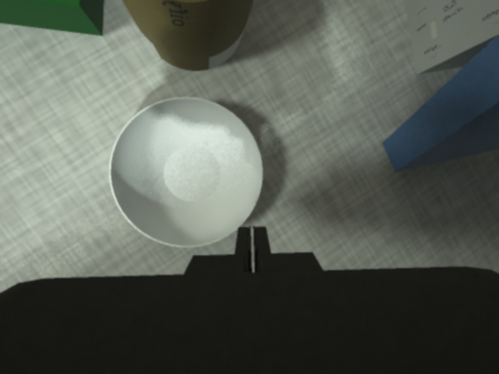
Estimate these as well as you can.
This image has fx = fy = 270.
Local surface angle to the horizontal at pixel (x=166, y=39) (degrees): 88°
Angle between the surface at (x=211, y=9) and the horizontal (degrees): 90°
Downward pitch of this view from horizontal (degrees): 81°
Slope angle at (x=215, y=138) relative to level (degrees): 37°
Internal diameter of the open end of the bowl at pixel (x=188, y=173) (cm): 9.9 cm
